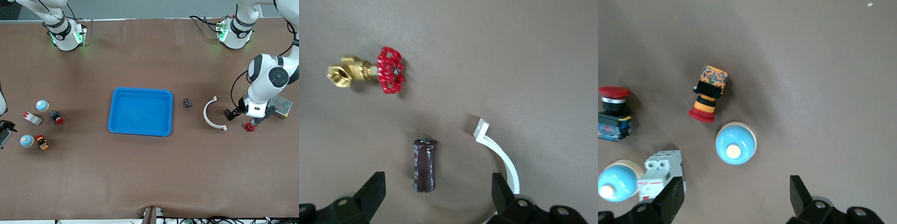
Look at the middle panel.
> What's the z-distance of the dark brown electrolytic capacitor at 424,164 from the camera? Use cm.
21.9
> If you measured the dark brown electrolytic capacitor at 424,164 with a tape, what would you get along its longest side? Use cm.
6.7
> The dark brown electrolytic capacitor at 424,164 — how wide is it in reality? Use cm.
2.5
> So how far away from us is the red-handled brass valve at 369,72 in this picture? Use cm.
19.6
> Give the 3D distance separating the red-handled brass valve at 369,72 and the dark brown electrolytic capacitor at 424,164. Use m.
0.123
